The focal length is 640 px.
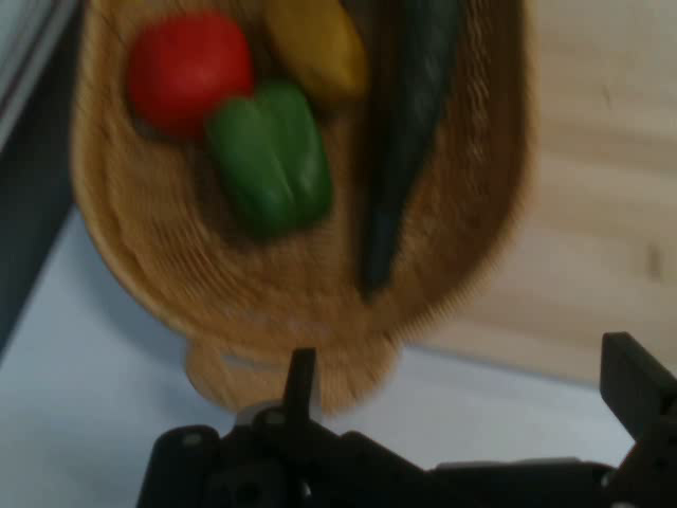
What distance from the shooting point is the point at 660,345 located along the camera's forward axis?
0.391m

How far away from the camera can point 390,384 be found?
0.394 metres

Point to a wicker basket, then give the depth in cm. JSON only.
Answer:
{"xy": [160, 286], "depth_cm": 37.9}

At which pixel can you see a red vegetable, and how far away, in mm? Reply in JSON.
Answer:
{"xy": [187, 69], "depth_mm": 374}

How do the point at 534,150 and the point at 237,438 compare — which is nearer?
the point at 237,438

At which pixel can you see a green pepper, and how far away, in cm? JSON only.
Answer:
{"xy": [270, 158], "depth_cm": 36.8}

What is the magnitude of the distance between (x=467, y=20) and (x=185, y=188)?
21.2cm

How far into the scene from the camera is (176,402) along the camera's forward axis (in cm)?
39.8

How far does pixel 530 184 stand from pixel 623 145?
0.322 ft

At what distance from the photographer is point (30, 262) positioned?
461 mm

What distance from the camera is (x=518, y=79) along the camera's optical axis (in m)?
0.383

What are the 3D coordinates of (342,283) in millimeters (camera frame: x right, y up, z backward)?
(2, -19, -404)

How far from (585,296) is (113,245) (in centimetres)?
28.4

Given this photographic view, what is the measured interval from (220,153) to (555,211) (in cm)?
21.4

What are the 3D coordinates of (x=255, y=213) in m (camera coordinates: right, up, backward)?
(-0.049, 0.023, -0.375)

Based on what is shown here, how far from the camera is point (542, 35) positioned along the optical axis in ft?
1.445

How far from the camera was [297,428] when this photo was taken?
0.125 metres

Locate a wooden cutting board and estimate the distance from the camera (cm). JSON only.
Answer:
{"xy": [592, 211], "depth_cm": 41.2}

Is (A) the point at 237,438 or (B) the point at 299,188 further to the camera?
(B) the point at 299,188

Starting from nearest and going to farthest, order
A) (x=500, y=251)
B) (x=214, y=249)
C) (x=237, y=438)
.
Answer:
(x=237, y=438) < (x=500, y=251) < (x=214, y=249)

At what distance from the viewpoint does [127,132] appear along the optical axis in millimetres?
408

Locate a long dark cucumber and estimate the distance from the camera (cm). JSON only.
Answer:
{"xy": [408, 126], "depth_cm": 37.4}
